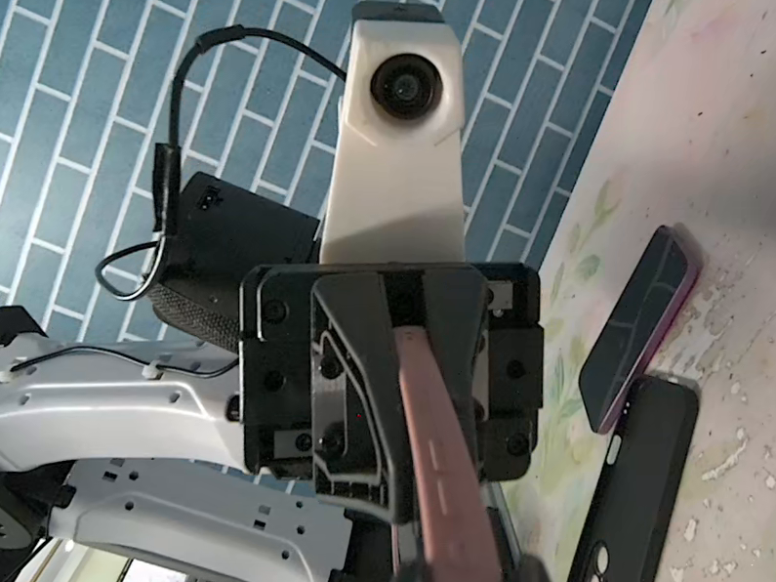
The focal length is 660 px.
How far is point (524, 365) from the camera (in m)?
0.21
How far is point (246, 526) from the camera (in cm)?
44.0
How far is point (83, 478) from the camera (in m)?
0.41
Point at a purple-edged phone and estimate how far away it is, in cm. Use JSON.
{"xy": [637, 326], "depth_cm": 48.8}
